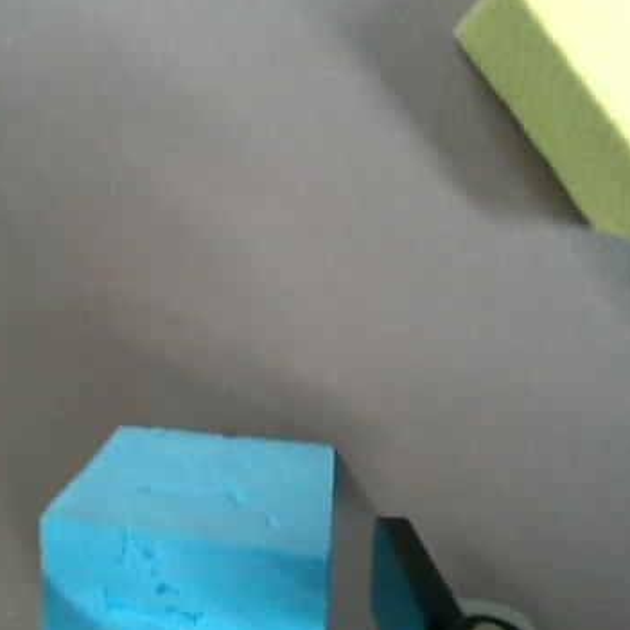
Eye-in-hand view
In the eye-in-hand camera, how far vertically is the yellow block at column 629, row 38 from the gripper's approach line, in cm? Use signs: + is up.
11
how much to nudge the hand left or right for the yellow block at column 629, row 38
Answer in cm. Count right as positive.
8
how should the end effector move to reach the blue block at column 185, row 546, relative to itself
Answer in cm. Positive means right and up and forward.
[0, 1, -2]
